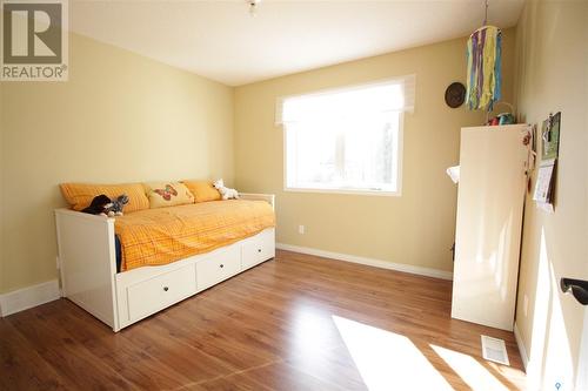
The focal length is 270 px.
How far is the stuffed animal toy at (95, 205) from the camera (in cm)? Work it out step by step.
Opposite edges: (81, 210), (109, 210)
Real size ≈ 23.3 cm
Apparent size = 109 - 81 = 28 px
Distance = focal length · real size / apparent size = 270 · 23.3 / 28 = 224.7 cm
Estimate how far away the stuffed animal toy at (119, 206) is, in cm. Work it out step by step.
Opposite edges: (124, 194), (112, 216)
Real size ≈ 21.7 cm
Apparent size = √((124 - 112)² + (216 - 194)²) = 25 px
Distance = focal length · real size / apparent size = 270 · 21.7 / 25 = 234.4 cm
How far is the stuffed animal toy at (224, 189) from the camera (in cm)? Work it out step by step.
Opposite edges: (213, 181), (237, 198)
Real size ≈ 39.3 cm
Apparent size = √((237 - 213)² + (198 - 181)²) = 29 px
Distance = focal length · real size / apparent size = 270 · 39.3 / 29 = 365.9 cm
